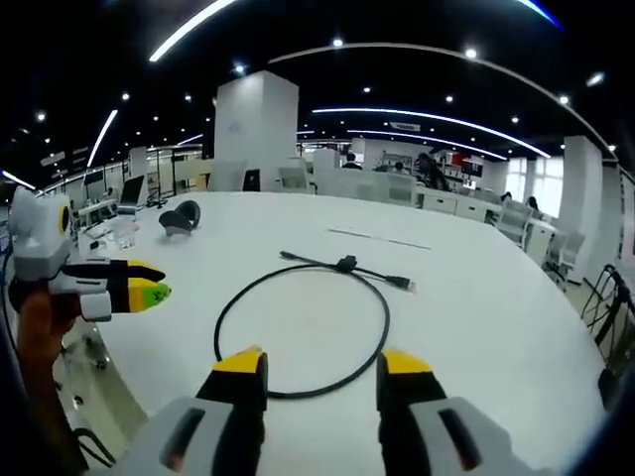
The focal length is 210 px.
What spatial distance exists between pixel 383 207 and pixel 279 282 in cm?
75.0

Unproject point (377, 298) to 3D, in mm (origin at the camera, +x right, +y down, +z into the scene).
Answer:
(87, 70, 302)

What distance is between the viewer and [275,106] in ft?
8.359

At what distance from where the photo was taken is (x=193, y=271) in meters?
0.350

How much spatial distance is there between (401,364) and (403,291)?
0.256m

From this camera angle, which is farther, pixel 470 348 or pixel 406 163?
pixel 406 163

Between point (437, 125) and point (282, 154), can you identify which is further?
point (437, 125)

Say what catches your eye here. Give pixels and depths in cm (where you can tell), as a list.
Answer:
- white desk (476, 327): 22.7 cm
- black charging cable (346, 264)

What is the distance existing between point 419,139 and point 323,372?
21.431ft

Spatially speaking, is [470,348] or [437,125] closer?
[470,348]

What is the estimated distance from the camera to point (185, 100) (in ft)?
8.477

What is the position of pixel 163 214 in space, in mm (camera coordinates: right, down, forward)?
(-442, -107, 462)

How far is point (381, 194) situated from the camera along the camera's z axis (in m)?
1.195

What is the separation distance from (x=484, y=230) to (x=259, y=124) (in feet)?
9.484

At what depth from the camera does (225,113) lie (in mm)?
2525

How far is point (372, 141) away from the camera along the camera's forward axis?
5134 millimetres

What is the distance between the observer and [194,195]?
125.8 centimetres

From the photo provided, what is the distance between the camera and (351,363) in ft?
0.643
